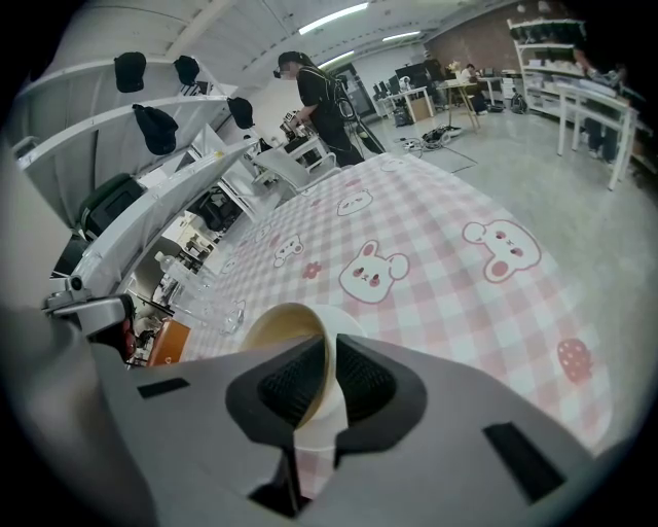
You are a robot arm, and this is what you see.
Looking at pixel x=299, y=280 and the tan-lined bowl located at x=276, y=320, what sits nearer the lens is the tan-lined bowl located at x=276, y=320.
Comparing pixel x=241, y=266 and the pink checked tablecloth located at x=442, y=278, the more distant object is pixel x=241, y=266.
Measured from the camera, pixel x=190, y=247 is 2895 mm away.
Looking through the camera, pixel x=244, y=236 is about 611 mm away.
